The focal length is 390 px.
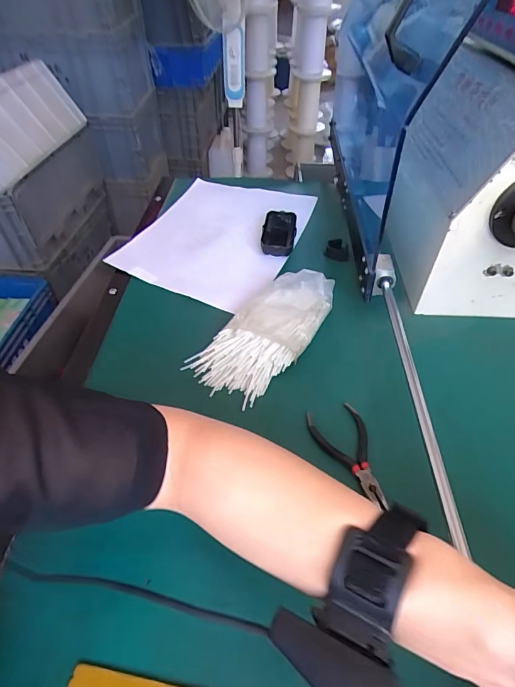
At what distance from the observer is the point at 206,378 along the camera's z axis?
1.511 feet

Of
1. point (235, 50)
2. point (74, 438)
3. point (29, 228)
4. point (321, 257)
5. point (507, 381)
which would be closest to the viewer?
point (74, 438)

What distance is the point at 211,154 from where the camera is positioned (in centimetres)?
237.5

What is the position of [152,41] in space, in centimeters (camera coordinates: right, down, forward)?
(-49.2, -142.0, 184.7)

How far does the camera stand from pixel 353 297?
0.553 meters

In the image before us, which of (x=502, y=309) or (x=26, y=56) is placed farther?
(x=26, y=56)

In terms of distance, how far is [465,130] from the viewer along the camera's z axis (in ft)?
1.699

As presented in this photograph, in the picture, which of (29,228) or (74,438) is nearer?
(74,438)

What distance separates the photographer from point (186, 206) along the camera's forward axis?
750 mm

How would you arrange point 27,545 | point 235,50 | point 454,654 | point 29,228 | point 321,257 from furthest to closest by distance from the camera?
point 235,50, point 29,228, point 321,257, point 27,545, point 454,654

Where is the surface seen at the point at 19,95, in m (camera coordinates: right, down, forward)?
(-0.784, -0.818, 1.292)

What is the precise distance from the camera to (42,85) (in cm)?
141.0

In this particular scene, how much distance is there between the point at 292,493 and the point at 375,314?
363 millimetres

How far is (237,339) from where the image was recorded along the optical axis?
48.0 centimetres

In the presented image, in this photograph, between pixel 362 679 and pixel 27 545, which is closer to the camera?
pixel 362 679

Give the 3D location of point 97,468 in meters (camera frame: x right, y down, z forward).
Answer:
(-0.096, 0.075, 0.235)

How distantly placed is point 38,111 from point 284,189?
42.52 inches

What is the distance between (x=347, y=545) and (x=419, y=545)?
3.7 cm

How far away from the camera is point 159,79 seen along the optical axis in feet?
6.152

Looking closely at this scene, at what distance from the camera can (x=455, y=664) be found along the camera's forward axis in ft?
0.614

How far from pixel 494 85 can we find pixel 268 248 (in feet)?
1.148

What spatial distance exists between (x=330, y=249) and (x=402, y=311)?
17.2cm

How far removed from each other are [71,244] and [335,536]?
167.6 centimetres
